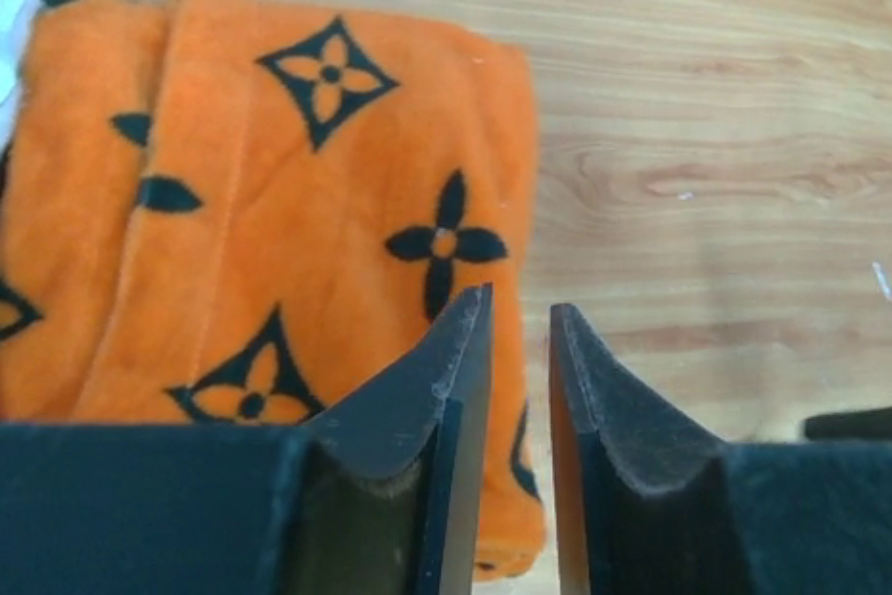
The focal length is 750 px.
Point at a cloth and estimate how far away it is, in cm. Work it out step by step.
Location: (252, 196)
Edge pixels: (1, 218), (518, 311)
Span in the image = sqrt((518 - 1)**2 + (311 - 218)**2) = 525 px
True span ~ 19.4 cm
Depth = focal length * true span / span in the image = 750 * 19.4 / 525 = 27.7 cm
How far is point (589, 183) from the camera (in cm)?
43.9
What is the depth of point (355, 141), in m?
0.32
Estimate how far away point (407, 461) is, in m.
0.07
